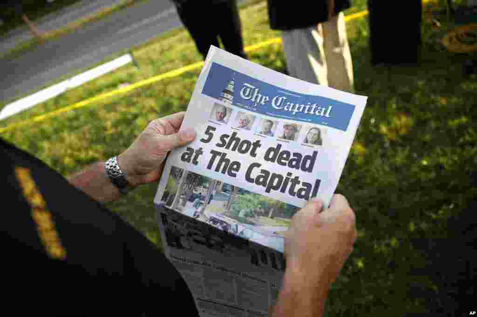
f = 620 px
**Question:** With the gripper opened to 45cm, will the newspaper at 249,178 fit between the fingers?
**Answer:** Yes

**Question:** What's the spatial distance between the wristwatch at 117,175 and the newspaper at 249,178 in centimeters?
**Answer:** 24.9cm

